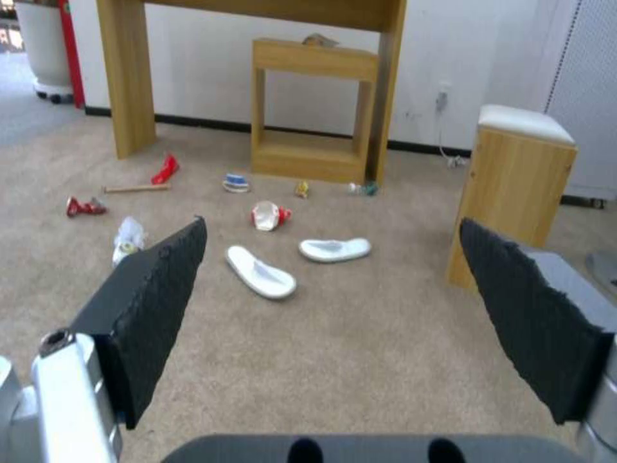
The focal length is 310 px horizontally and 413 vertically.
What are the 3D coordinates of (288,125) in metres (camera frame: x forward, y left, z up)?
(2.144, 0.141, 0.552)

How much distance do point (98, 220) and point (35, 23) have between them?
177.5 centimetres

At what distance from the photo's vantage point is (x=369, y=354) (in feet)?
2.505

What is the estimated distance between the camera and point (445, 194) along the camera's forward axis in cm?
161.7

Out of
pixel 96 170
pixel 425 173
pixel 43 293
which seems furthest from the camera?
pixel 425 173

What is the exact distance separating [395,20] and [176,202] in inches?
44.65

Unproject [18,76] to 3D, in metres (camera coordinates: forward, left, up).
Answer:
(2.815, 2.667, 1.065)

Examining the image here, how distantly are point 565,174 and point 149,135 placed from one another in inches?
76.83

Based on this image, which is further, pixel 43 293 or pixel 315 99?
pixel 315 99

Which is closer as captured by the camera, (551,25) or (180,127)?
(551,25)

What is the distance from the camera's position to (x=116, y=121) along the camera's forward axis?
4.961ft

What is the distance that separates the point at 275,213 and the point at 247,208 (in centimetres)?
19.3

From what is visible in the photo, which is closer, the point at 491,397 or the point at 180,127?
the point at 491,397

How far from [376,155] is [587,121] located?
1037 mm

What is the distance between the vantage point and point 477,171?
0.895 metres

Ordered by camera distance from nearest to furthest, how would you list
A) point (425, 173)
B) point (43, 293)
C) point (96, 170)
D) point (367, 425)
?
point (367, 425) → point (43, 293) → point (96, 170) → point (425, 173)

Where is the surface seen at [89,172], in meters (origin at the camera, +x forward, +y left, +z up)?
(1.417, 1.015, 0.205)

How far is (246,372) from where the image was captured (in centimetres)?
69.2

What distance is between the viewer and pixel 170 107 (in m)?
2.108

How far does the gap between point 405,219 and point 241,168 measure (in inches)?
33.56

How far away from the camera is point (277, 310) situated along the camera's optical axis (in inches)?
33.43

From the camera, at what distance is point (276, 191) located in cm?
144.3

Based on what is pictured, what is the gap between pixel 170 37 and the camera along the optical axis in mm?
1970
